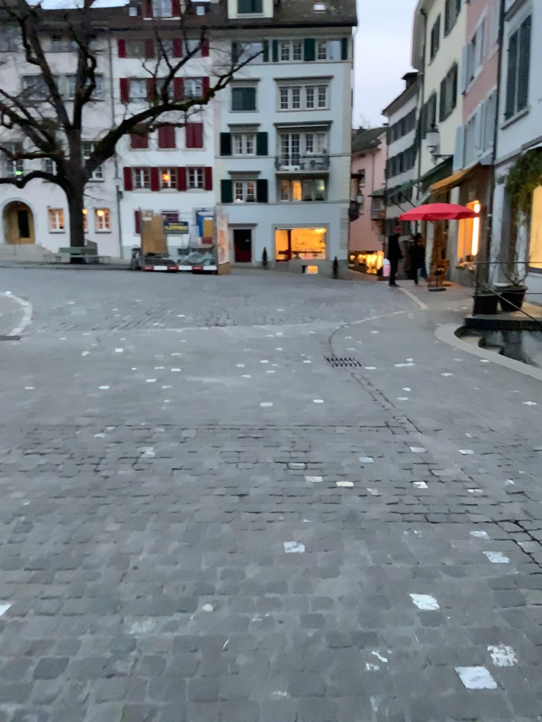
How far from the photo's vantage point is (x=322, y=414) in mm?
4781

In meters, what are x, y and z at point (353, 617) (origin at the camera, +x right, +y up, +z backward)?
(0.30, -0.96, -2.17)

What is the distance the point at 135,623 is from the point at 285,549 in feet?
2.55

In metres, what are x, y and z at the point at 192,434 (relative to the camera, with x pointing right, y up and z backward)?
(-0.55, -0.57, -4.24)

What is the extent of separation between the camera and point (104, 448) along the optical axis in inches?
154

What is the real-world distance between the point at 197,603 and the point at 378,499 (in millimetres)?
1317

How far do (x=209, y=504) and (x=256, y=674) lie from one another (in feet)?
4.20

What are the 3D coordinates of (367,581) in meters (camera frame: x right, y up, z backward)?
(0.39, -0.92, -2.42)

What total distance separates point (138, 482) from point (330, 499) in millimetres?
1072

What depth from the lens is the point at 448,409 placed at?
494cm

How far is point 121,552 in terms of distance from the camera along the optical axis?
8.46 feet

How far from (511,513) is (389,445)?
112cm

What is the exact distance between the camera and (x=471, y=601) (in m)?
2.30

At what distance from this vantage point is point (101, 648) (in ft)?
6.41

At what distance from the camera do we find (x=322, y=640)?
2033mm

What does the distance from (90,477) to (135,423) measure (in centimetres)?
103

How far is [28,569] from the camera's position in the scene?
8.01 feet

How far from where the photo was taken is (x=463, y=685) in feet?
6.06
